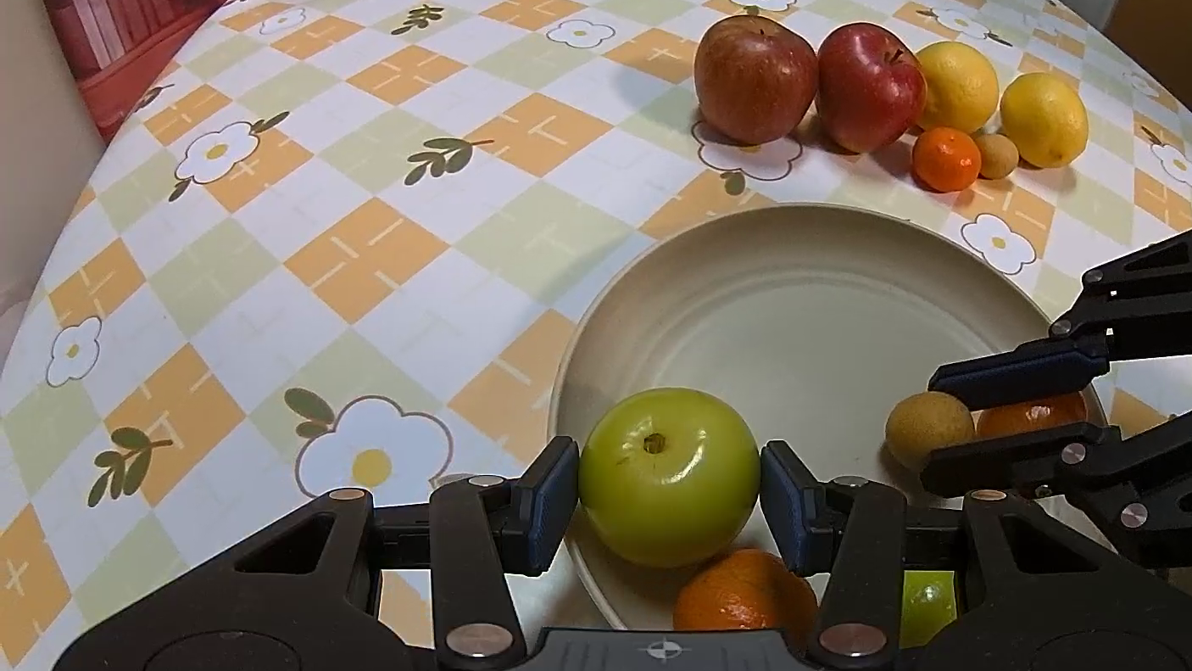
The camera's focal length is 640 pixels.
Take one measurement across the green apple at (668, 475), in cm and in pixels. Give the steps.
Physical span ≈ 4.4 cm
Edge pixels: (668, 388), (668, 569)
Apparent span = 569 - 388 = 181 px
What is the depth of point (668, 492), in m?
0.137
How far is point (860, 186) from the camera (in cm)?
29.8
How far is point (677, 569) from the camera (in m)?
0.157
